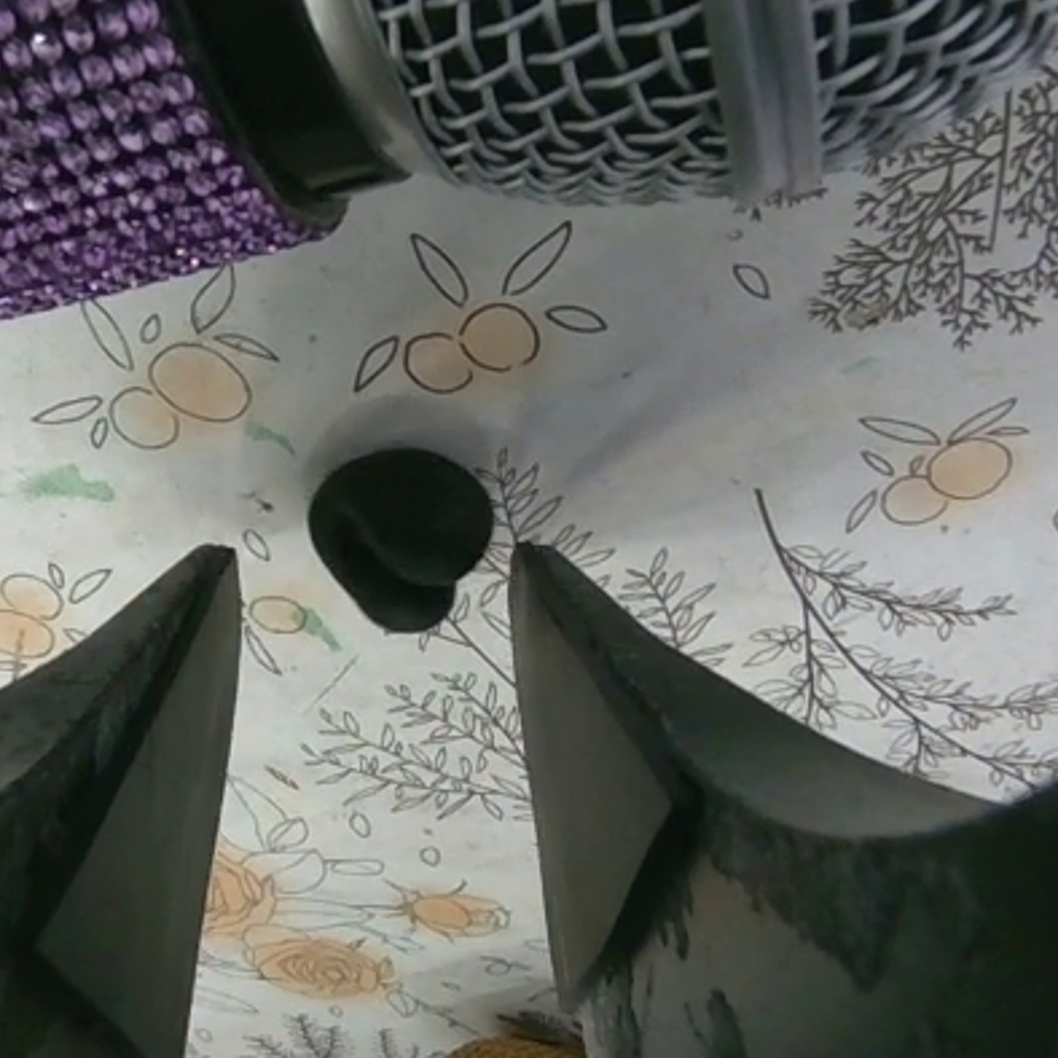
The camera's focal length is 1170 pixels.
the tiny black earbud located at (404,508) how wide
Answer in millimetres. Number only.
23
